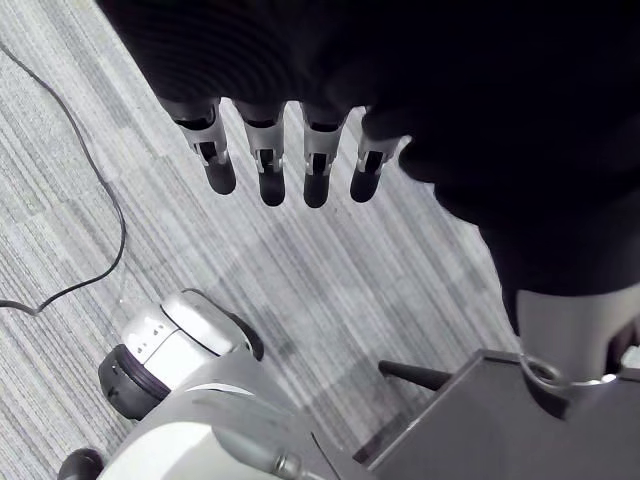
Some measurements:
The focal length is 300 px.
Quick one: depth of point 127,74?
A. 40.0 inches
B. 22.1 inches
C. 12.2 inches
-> B
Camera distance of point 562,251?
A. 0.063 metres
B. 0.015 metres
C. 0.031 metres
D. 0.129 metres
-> A
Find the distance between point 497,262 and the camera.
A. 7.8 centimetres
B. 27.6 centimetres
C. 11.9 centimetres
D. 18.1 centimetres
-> A
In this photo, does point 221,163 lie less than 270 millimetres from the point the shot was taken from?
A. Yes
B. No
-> A
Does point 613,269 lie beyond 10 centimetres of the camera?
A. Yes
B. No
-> B
